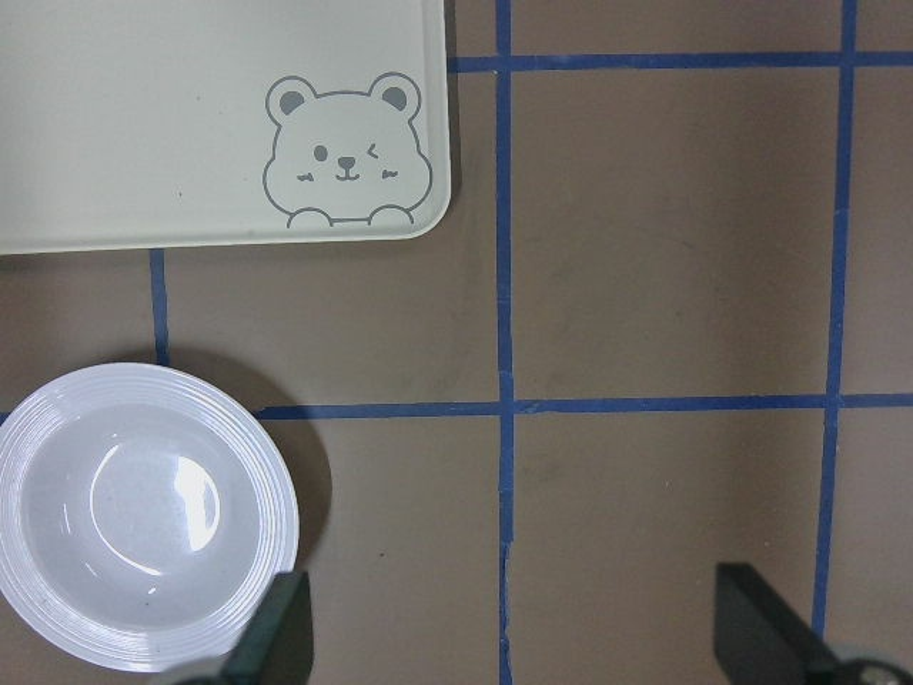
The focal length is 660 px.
Operator: Along the gripper's pointing direction, how far is the fingertip plane from the white round plate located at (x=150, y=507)?
Robot: 12.3 inches
Operator: Should the hand be moved left or right to match up with the white round plate?
Robot: left
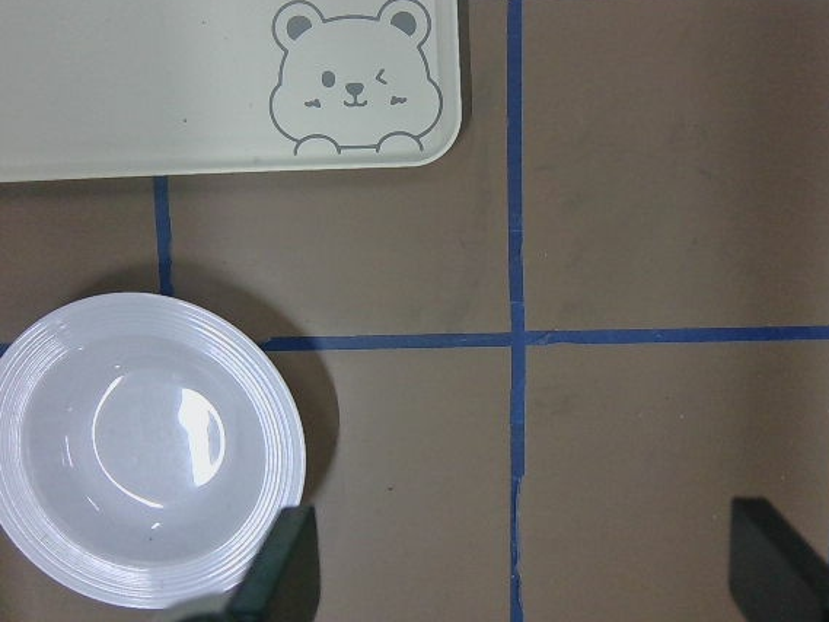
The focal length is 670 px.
Operator: Along the gripper's pointing direction, how far is the fingertip plane from the white round plate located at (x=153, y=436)?
Robot: 12.3 inches
Operator: Should the hand be moved left or right to match up with the white round plate?
Robot: left
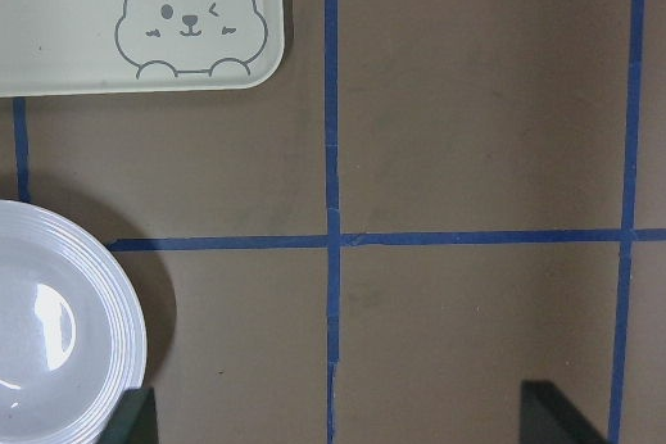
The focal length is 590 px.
Operator: Along the gripper's pointing direction, how far is the fingertip plane from the white round plate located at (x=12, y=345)?
Robot: 12.3 inches
Operator: Should the hand be moved left or right to match up with the white round plate?
Robot: left
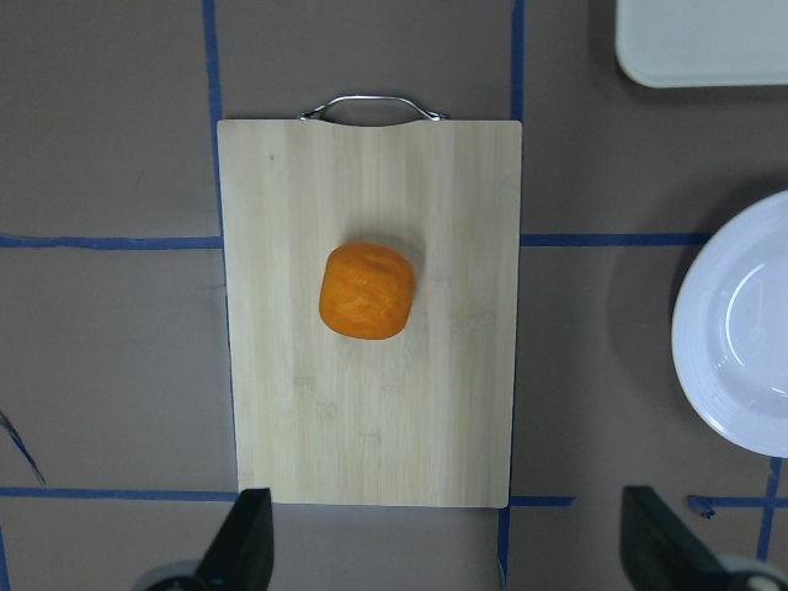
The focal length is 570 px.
Operator: Along the gripper's pointing direction, how far is the fingertip plane from the bamboo cutting board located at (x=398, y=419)?
Robot: 12.2 inches
Operator: Should the hand be moved left or right to match up with the white round plate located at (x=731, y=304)?
Robot: right
